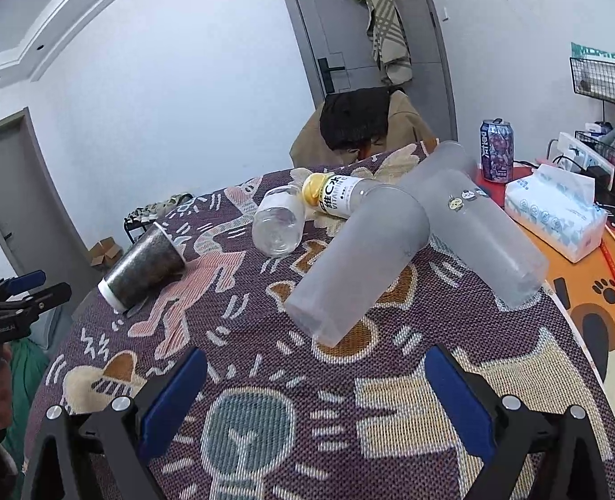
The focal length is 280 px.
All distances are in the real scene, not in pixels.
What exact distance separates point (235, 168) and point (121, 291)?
163.0cm

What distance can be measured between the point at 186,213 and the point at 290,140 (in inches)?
51.01

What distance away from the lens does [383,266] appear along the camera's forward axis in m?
0.237

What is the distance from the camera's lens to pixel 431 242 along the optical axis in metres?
0.307

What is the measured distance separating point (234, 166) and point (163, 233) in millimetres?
1576

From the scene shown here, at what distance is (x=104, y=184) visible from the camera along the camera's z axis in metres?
1.901

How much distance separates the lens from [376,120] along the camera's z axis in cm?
85.8

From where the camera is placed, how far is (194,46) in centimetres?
133.3

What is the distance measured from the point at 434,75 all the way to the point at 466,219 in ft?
5.473

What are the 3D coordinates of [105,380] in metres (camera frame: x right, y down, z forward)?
(-0.248, 0.153, 0.240)

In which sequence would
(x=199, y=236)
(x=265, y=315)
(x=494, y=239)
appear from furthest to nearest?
(x=199, y=236) > (x=265, y=315) > (x=494, y=239)

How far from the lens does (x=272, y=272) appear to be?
0.340 metres

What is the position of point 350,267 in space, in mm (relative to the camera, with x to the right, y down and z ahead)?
(35, 15, 226)

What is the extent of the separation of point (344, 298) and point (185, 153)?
6.360 feet

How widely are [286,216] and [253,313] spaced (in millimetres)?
131

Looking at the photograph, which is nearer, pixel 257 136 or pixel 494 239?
pixel 494 239

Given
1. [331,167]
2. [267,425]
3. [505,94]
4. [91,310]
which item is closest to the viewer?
[267,425]

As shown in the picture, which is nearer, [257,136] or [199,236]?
[199,236]

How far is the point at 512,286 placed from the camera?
0.187m

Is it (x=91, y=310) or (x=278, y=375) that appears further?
(x=91, y=310)

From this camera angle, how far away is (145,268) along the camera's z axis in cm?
35.0

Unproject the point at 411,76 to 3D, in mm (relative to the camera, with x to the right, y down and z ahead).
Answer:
(581, -998, 1264)

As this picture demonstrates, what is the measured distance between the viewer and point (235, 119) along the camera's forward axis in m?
1.627
